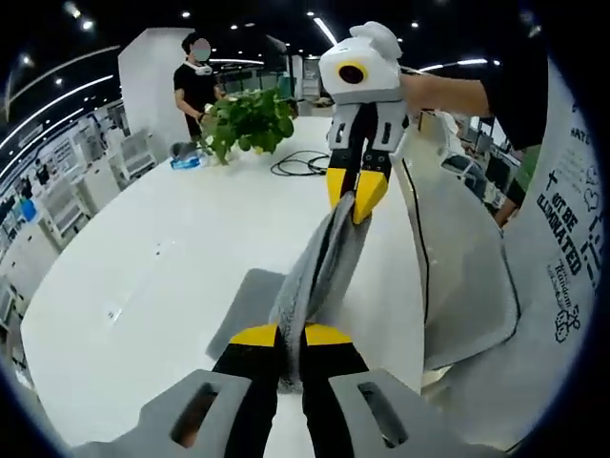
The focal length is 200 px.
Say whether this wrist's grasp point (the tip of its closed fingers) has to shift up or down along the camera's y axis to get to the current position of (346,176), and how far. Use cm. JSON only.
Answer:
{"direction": "up", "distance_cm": 10.2}

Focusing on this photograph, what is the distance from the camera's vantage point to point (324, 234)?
0.139m

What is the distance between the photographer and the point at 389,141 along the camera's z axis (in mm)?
157

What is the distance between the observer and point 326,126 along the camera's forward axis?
4.263 feet

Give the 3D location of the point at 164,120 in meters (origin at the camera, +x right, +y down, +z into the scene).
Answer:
(-1.936, -1.613, 2.123)

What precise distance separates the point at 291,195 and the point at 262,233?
179 mm

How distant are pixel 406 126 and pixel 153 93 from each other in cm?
339.0

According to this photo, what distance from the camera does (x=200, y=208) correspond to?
21.57 inches

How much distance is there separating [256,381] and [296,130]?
4.407 ft

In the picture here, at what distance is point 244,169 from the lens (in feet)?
2.436

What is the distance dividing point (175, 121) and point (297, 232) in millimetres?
2904

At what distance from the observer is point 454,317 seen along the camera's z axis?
251mm

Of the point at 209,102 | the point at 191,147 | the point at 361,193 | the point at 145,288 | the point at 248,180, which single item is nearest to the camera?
the point at 361,193

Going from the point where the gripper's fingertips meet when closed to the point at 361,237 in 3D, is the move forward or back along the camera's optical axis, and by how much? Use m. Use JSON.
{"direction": "forward", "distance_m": 0.063}

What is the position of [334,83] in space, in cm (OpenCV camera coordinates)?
(3.5, -14.6, 15.7)

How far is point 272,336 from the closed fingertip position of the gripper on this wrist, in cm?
3.6

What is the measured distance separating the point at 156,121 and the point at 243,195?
113.06 inches

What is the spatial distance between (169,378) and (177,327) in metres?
0.098

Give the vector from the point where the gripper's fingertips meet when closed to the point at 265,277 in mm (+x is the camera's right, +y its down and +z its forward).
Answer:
(-59, 34, 247)

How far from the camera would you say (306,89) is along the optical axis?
5.283 meters

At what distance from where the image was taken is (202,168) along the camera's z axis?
30.78 inches

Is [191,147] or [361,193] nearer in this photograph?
[361,193]

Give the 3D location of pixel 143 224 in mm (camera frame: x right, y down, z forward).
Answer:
(-486, -23, 500)

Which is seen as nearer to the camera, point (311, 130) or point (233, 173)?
point (233, 173)

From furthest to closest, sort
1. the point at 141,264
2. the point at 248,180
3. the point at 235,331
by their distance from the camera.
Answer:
the point at 248,180
the point at 141,264
the point at 235,331

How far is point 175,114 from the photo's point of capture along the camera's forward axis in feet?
6.962
